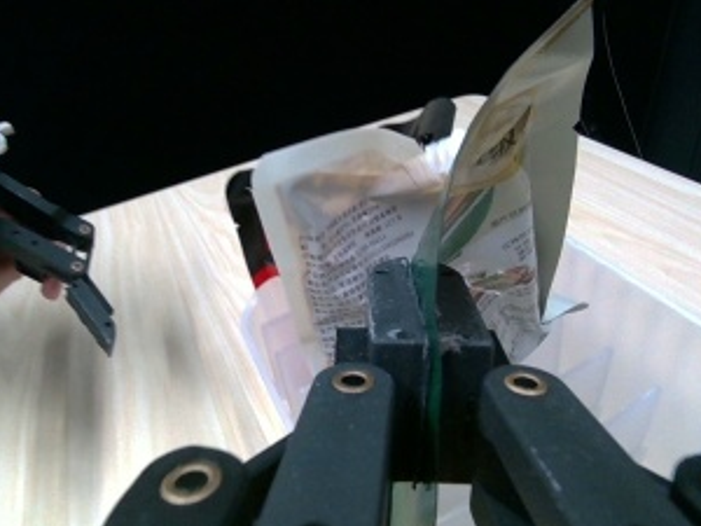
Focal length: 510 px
Question: How much larger is the depth of the green-and-white pouch at (519,202) than that of pixel (332,433)? A rough figure will do.
Answer: approx. 3 inches

Question: I need to know which is nearer the camera, pixel (664,356) or pixel (89,482).
Answer: pixel (664,356)

Question: Estimate the camera's range to pixel (274,428). A rough figure will do.
Answer: approx. 11 inches

Question: Pixel (181,344) and pixel (664,118): which of them is farther from the lens?
Answer: pixel (664,118)

Question: what depth is pixel (597,405) at
A rough figure will do.
Answer: approx. 9 inches

Question: Calculate the distance from the green-and-white pouch at (519,202) to pixel (664,356). A rough figure will do.
Answer: approx. 4 inches

Question: How far is it from pixel (597,405) over to pixel (181,344)? A rough figure will do.
Answer: approx. 10 inches

